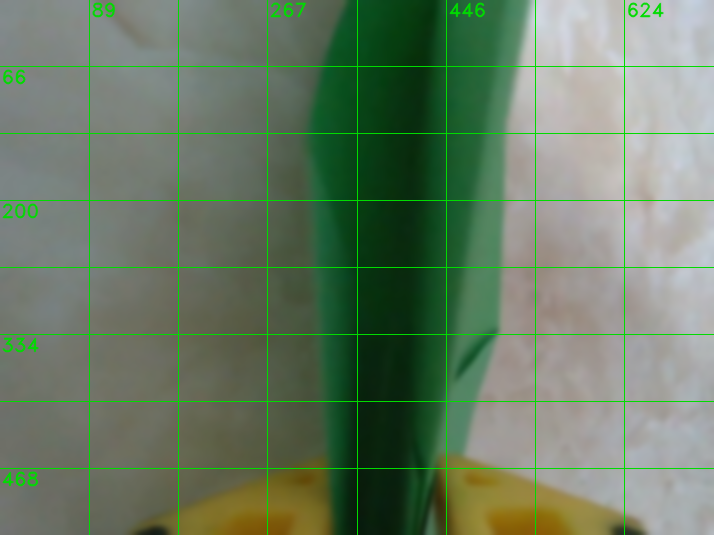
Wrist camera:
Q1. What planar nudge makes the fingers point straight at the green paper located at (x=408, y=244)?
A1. 0.00 m right, 0.03 m up

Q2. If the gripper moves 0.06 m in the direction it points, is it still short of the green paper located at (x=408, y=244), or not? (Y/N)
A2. N

